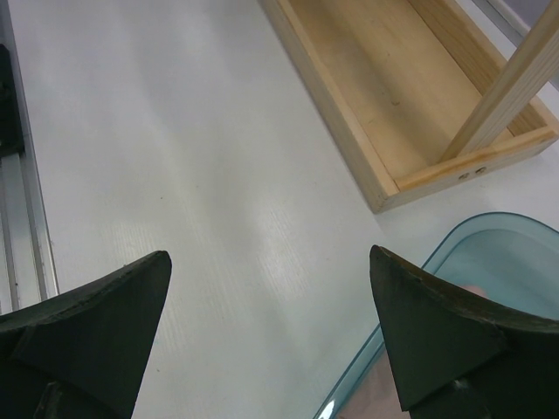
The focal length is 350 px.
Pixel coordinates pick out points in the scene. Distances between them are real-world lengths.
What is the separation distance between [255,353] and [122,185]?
25.7 cm

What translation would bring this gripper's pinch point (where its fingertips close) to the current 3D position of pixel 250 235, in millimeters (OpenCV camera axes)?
(-31, 8, 251)

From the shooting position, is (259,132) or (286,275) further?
(259,132)

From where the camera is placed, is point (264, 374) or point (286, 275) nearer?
point (264, 374)

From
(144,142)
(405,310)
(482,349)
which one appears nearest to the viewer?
(482,349)

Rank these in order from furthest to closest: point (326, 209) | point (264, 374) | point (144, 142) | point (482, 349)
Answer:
1. point (144, 142)
2. point (326, 209)
3. point (264, 374)
4. point (482, 349)

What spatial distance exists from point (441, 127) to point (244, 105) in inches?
10.46

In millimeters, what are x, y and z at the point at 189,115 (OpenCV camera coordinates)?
(-124, -131, 467)

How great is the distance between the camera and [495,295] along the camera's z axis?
358mm

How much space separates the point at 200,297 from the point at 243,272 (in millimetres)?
53

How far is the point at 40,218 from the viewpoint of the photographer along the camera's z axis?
408 mm

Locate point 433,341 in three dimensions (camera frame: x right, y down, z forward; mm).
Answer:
(39, 33, 87)

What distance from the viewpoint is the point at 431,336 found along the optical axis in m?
0.089

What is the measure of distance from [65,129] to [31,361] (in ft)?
1.576

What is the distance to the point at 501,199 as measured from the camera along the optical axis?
1.378 feet

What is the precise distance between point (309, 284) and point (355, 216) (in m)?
0.098

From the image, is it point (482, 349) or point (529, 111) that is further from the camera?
point (529, 111)

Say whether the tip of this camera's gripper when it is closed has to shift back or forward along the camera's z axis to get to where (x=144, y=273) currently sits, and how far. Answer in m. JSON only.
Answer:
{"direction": "back", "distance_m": 0.029}

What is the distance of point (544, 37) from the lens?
9.45 inches

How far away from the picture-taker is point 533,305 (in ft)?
1.134

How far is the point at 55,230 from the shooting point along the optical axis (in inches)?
15.85

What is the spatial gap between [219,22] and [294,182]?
30.5 cm

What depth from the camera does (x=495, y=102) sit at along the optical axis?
0.989ft

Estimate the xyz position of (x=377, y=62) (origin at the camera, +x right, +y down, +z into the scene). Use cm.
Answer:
(14.1, -21.8, 50.0)

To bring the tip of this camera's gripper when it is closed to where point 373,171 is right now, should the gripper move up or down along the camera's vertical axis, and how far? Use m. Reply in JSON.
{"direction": "up", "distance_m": 0.064}

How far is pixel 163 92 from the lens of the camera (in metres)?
0.482

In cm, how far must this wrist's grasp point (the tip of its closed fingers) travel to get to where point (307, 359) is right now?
24.1
